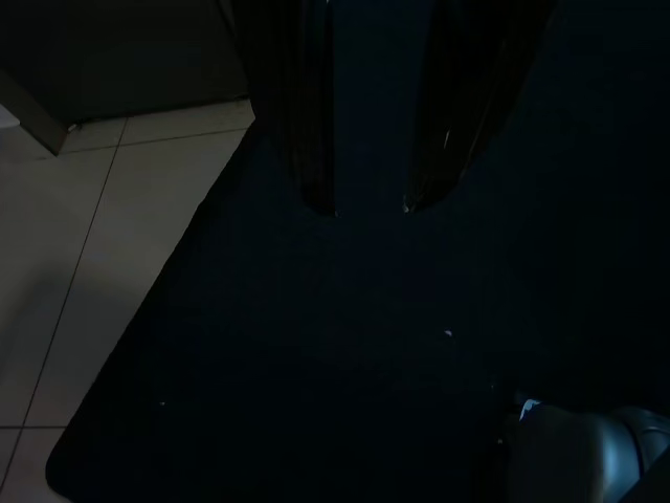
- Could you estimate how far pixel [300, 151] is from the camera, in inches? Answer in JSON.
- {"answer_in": 3.0}
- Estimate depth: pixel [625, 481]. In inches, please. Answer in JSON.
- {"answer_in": 8.1}
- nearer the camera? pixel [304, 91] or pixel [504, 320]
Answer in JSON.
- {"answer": "pixel [304, 91]"}
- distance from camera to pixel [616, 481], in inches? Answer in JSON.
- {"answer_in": 8.2}
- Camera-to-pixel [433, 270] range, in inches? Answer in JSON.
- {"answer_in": 14.4}
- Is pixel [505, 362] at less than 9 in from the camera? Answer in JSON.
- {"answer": false}
